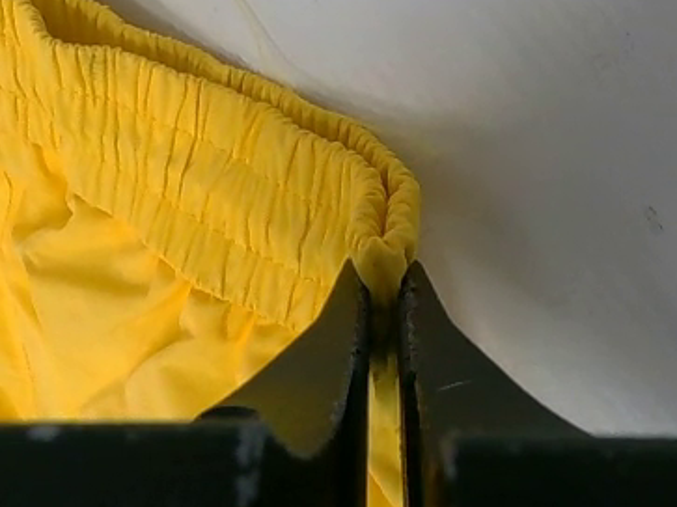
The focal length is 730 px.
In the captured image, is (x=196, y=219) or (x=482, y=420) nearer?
(x=482, y=420)

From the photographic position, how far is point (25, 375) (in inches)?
10.33

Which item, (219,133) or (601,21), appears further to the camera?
(219,133)

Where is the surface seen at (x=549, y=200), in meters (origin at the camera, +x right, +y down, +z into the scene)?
(0.041, -0.010, 0.141)

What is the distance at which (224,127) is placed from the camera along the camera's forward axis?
18.0 centimetres

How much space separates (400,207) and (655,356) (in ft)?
0.191

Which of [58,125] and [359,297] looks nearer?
[359,297]

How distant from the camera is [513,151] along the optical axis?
14.2cm

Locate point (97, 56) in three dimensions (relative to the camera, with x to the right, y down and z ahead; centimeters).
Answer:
(-6.3, -5.1, 19.4)

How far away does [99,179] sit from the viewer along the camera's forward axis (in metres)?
0.209

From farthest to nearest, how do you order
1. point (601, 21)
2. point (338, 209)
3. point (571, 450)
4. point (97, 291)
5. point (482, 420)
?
point (97, 291) > point (338, 209) > point (601, 21) > point (482, 420) > point (571, 450)

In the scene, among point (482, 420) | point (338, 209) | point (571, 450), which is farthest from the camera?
point (338, 209)

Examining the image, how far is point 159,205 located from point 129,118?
24mm

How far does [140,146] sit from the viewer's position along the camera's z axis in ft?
0.644

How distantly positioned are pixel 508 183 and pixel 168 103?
0.091 metres

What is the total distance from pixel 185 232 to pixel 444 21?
0.090 metres

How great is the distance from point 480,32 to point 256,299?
8.5 cm

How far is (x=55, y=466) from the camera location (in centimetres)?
4.0

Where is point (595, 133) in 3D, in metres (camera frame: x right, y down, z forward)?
(0.047, -0.022, 0.130)

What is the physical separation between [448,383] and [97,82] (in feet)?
0.478

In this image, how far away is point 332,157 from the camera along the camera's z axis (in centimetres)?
16.2

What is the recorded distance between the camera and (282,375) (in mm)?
95

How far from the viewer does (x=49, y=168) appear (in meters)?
0.228
